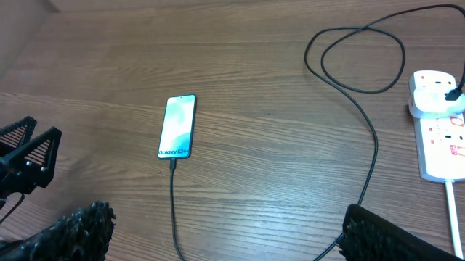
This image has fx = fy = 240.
To bring the tool in line with the phone at (175, 147), nudge it left.
